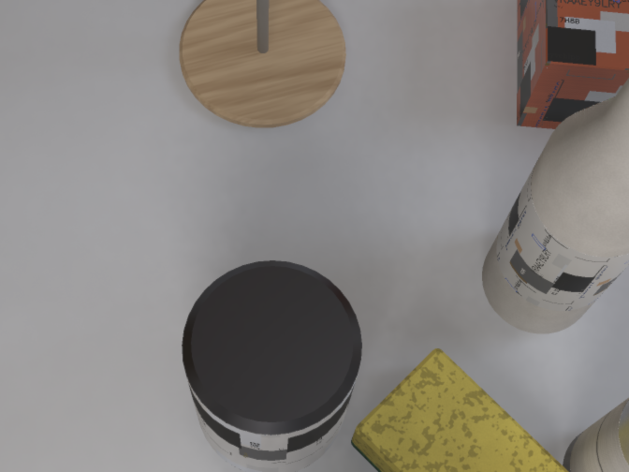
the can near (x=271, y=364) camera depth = 43.6cm
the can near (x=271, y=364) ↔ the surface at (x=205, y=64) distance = 22.7cm
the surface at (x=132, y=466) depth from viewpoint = 52.8cm
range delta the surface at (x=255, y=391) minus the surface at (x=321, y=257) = -14.0cm
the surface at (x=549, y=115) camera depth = 59.1cm
